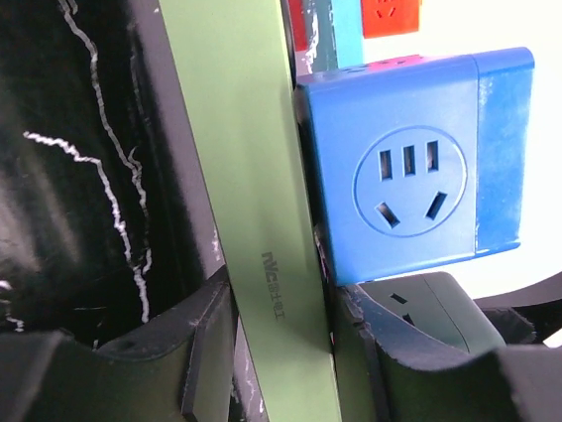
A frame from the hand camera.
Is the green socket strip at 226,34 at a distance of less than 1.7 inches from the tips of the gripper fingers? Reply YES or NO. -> NO
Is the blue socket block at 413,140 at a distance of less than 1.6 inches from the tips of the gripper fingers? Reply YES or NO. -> NO
